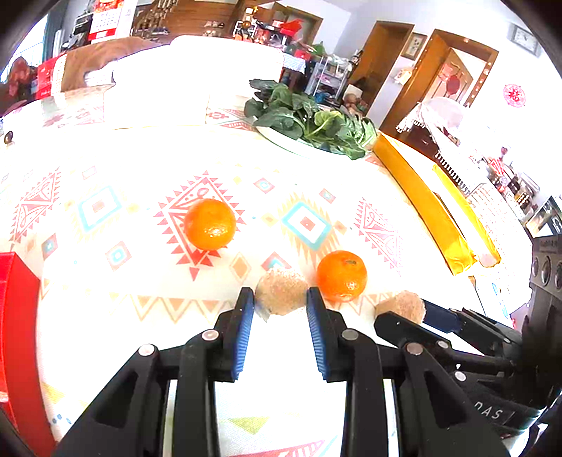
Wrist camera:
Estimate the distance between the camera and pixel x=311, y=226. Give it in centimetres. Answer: The depth at pixel x=311, y=226 is 18.9 centimetres.
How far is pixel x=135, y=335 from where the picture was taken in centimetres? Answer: The camera sees pixel x=135, y=335 at a depth of 9.1 centimetres.
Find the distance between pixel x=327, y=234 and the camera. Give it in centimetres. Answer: The distance from the camera to pixel x=327, y=234 comes out to 19.0 centimetres.
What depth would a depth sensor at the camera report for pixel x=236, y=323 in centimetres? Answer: The distance between the lens and pixel x=236, y=323 is 8.7 centimetres.
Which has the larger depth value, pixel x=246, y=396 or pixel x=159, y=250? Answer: Between pixel x=159, y=250 and pixel x=246, y=396, the one that lies farther from the camera is pixel x=159, y=250.
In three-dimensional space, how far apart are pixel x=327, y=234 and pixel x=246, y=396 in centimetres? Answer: The distance of pixel x=327, y=234 from pixel x=246, y=396 is about 14.4 centimetres.
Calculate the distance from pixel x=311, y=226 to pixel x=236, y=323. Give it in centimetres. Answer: Between pixel x=311, y=226 and pixel x=236, y=323, the distance is 12.2 centimetres.
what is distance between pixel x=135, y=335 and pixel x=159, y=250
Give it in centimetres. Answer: The vector from pixel x=135, y=335 to pixel x=159, y=250 has a length of 6.0 centimetres.
